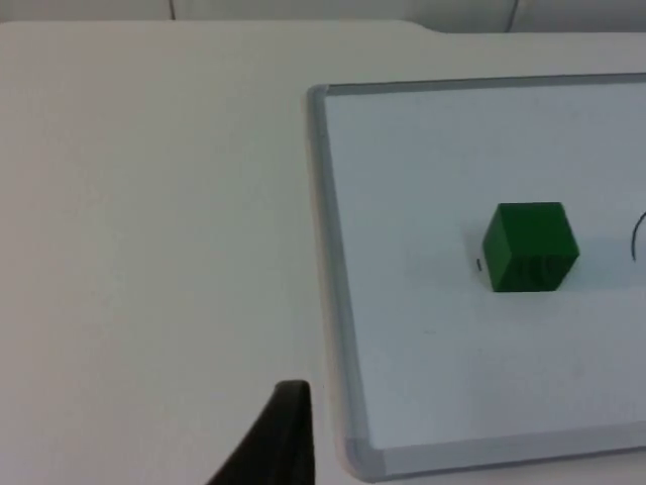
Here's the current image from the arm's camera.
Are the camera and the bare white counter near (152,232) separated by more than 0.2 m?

Yep

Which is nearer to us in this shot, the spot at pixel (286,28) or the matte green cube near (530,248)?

The matte green cube near (530,248) is closer.

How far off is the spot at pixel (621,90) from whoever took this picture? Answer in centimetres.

The depth is 64.0 cm.

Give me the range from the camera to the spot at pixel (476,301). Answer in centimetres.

It's about 47.1 cm away.

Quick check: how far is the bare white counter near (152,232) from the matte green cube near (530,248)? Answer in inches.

Straight line: 11.4 in.

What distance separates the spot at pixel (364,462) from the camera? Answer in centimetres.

39.2 cm.

